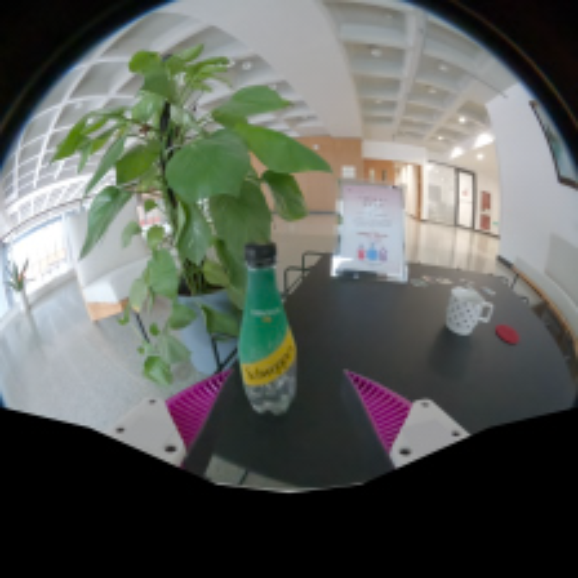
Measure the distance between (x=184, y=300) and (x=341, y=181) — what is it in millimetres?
647

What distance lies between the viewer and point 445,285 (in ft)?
2.109

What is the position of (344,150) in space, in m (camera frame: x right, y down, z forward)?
(1.858, -4.632, 6.426)

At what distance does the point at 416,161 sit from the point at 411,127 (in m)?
1.782

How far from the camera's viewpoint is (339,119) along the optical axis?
445.5 cm

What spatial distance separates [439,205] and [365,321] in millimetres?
8549

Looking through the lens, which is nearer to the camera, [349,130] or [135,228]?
[135,228]

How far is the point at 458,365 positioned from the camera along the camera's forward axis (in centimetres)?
30.0

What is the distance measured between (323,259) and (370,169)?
7.540 meters

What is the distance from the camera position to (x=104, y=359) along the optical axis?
845 millimetres

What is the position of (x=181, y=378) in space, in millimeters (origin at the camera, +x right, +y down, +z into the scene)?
(-441, 368, 800)

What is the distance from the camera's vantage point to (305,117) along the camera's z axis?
5.109m

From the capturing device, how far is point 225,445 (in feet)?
0.673

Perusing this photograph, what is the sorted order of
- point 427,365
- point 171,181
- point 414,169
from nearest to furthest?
1. point 427,365
2. point 171,181
3. point 414,169

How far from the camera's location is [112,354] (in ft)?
2.961

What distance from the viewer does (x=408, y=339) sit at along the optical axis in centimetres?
39.2

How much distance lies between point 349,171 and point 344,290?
742.4cm

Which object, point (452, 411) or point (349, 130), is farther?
point (349, 130)

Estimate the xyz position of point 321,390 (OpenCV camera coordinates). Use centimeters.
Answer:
(4.5, 14.3, 29.1)

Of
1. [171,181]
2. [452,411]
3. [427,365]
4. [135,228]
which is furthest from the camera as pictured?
[135,228]

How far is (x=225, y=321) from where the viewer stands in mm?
613

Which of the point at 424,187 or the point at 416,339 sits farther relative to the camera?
the point at 424,187

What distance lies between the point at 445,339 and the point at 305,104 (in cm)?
602.5
